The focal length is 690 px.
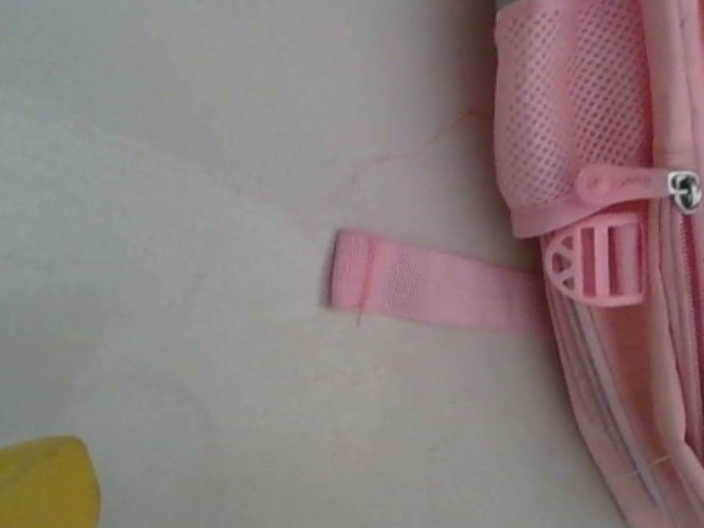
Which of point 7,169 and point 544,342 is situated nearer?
point 7,169

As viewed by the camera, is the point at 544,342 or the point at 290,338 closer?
the point at 290,338

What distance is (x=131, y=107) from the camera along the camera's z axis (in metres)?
0.187

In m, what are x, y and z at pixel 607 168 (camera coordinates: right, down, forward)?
(0.086, -0.032, 0.221)

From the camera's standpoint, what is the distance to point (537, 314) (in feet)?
0.935

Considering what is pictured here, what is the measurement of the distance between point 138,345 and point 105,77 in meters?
0.071

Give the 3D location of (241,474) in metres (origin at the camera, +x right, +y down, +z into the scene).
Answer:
(-0.032, 0.061, 0.209)

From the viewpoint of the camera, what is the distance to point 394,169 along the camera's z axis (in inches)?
9.41

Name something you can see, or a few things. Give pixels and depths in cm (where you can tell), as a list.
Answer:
- loose pink strap (427, 283): 24.8 cm
- mesh pocket (574, 94)

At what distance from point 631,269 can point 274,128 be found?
13.3 cm

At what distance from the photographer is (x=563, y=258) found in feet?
0.805

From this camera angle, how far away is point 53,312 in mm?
178

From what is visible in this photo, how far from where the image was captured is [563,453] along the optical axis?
0.979 feet

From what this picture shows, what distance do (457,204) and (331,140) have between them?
6.0 cm

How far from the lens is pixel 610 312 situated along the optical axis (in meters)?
0.251

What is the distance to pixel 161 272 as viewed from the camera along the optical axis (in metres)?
0.193

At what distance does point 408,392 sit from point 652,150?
120 mm
